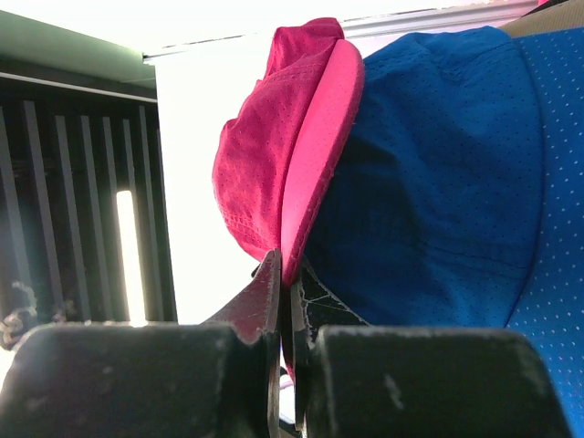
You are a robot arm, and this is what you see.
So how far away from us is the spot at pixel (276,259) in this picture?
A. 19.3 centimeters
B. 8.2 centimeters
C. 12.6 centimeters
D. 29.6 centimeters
C.
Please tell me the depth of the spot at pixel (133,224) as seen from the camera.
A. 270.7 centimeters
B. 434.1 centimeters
A.
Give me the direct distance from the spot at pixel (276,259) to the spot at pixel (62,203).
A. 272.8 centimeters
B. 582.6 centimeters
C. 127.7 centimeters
A.
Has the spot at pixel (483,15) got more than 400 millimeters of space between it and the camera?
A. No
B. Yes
B.
